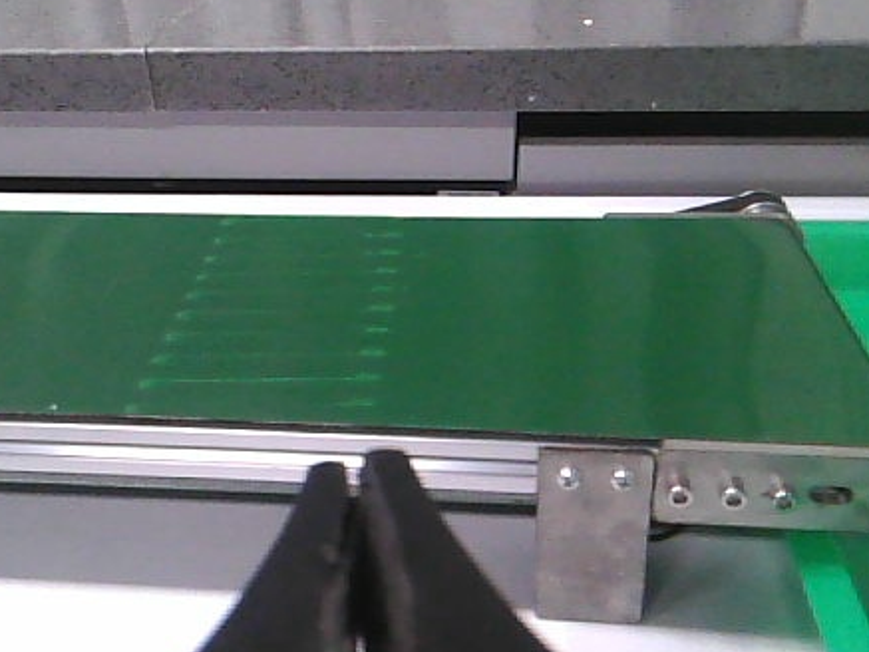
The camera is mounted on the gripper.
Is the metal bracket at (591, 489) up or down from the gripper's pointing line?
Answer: It's down.
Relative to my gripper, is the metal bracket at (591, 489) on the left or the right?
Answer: Right for the metal bracket at (591, 489).
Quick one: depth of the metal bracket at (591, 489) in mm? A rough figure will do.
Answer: I'd estimate 283 millimetres.
